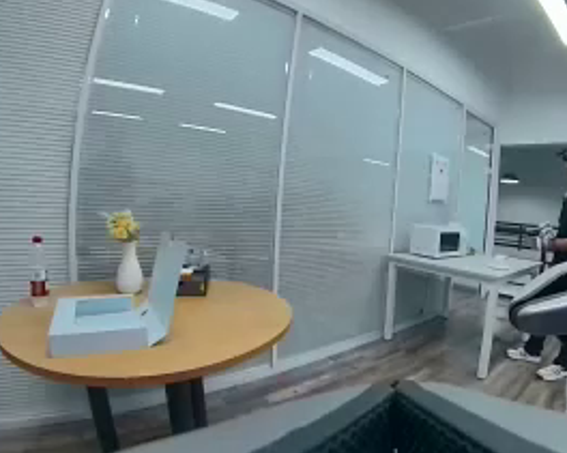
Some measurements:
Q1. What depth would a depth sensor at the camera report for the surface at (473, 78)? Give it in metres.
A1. 3.07 metres

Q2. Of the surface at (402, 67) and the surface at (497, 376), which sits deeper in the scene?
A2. the surface at (402, 67)

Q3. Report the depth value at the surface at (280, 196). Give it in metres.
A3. 2.03 metres

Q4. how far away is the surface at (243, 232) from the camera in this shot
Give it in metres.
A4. 1.94 metres

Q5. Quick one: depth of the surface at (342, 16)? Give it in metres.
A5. 2.12 metres

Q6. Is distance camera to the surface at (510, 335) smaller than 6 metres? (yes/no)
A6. yes

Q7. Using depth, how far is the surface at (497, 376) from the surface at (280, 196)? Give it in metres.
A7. 1.89 metres

